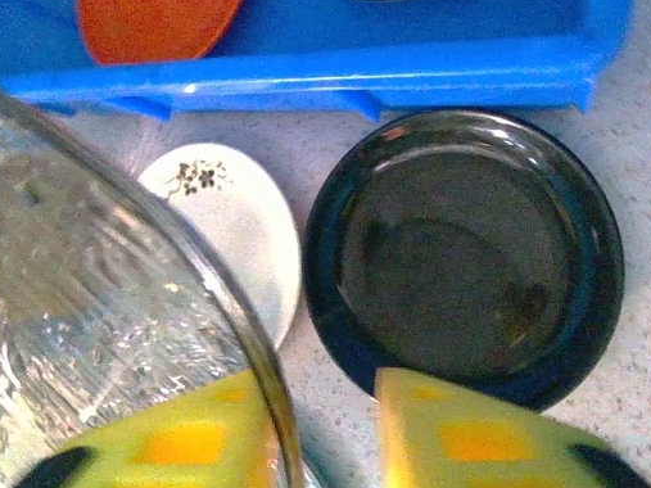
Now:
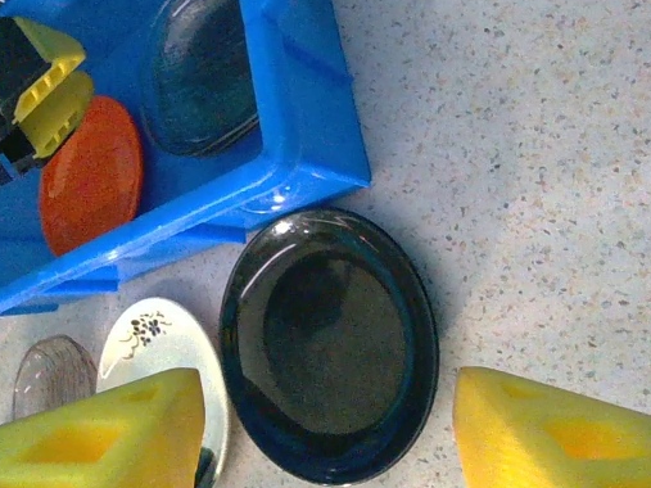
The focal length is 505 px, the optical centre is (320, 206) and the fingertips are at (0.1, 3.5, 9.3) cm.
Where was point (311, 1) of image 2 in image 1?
out of view
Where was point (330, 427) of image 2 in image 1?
[421, 356]
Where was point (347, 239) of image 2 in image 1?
[532, 164]
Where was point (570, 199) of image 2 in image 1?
out of view
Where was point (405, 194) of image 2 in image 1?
[612, 135]
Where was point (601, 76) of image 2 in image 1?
out of view
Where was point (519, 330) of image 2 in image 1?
out of view
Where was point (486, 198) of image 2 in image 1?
out of view
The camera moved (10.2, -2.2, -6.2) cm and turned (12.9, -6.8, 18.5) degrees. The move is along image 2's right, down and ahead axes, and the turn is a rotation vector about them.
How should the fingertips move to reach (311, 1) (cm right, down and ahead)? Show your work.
Match in image 1: out of view, so can't triangulate
Estimated depth: about 28.5 cm
Right of the camera = (x - centre x) * depth / focal length = (311 - 320) * 28.5 / 505 = -0.5 cm
Down from the camera = (y - centre y) * depth / focal length = (1 - 206) * 28.5 / 505 = -11.6 cm
Offset = (right, down, depth) - fingertips = (-0.5, -11.6, 28.5) - (0.1, 3.5, 9.3) = (-0.6, -15.1, 19.2) cm
Would the fingertips close on that exact spot? no
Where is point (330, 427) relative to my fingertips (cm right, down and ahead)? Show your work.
Match in image 1: (421, 356)
Lens distortion: small
Without the rotation = (421, 356) rotated by (-12.9, 6.8, -18.5) degrees = (566, 440)
Parallax in x = 566 - 330 = 236 px
Pixels from centre = 566 - 320 = 246 px
Depth = (focal length * move right - pixels from centre * move ahead) / parallax = (505 * 10.2 - 246 * (-6.2)) / 236 = (5151 - (-1525.2)) / 236 = 6676.2 / 236 = 28.3 cm
Right of the camera = (x - centre x) * depth / focal length = (330 - 320) * 28.3 / 505 = 0.6 cm
Down from the camera = (y - centre y) * depth / focal length = (427 - 206) * 28.3 / 505 = 12.4 cm
Offset = (right, down, depth) - fingertips = (0.6, 12.4, 28.3) - (0.1, 3.5, 9.3) = (0.5, 8.9, 19.0) cm
Would the fingertips close on that exact spot? no
